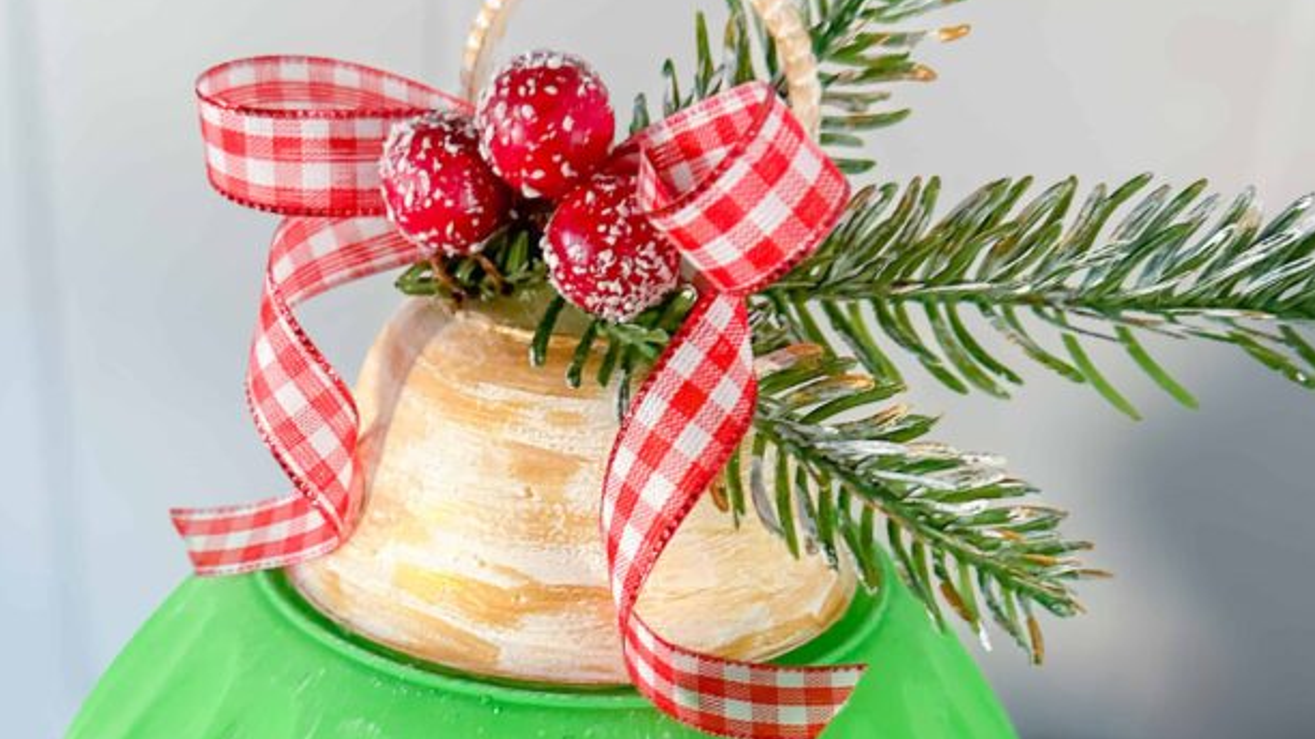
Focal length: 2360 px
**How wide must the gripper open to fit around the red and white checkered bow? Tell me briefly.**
Approximately 9cm.

